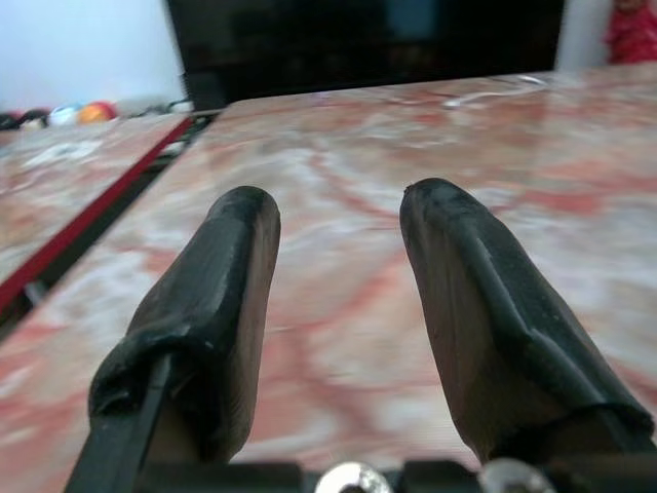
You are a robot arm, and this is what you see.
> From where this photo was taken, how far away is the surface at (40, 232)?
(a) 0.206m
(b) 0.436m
(b) 0.436m
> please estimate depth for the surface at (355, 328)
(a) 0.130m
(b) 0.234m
(b) 0.234m
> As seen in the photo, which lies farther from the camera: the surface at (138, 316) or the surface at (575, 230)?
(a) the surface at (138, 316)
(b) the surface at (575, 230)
(b) the surface at (575, 230)
